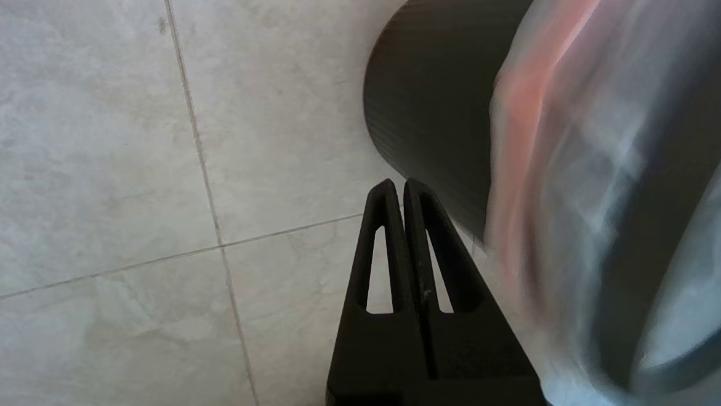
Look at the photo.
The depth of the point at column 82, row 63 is 0.28 m.
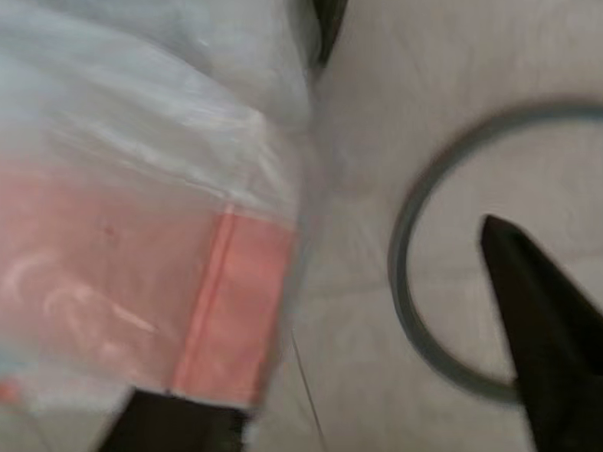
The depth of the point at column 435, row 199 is 0.37 m.
